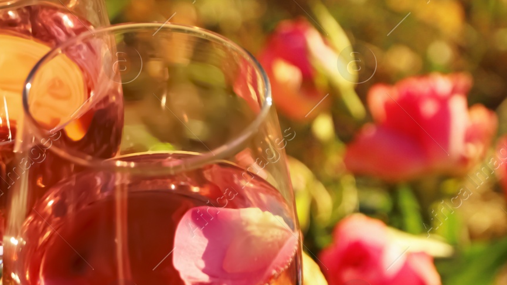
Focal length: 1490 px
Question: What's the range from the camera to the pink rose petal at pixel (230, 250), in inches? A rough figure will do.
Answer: 15

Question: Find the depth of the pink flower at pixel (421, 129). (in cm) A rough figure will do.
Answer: 62

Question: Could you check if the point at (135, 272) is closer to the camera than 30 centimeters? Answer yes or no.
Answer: No.

